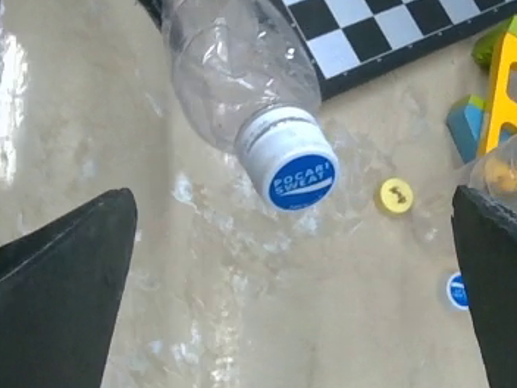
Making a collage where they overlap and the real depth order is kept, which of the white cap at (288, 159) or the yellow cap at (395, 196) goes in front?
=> the white cap
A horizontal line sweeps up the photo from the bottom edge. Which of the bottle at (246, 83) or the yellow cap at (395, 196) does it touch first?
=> the yellow cap
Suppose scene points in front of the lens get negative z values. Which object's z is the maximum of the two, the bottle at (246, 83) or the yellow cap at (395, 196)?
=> the bottle
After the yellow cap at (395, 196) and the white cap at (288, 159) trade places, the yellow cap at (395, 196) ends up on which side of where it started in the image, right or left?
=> left
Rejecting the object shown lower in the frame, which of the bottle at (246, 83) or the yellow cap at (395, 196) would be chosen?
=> the bottle
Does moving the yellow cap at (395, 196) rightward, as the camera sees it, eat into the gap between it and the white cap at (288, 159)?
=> no
